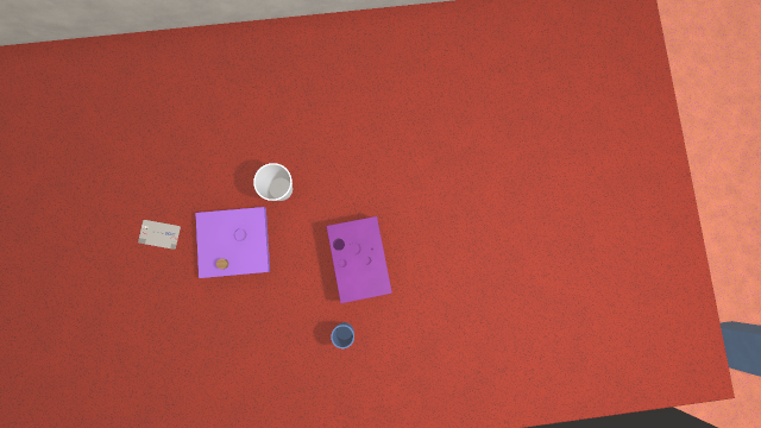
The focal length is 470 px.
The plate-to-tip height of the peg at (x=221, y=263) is 1.5 cm.
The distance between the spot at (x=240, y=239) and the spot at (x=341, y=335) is 31.5 cm.
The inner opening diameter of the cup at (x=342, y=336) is 4.3 cm.
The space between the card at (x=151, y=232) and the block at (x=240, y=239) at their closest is 4.3 cm.
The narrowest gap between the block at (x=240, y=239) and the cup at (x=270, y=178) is 2.4 cm.
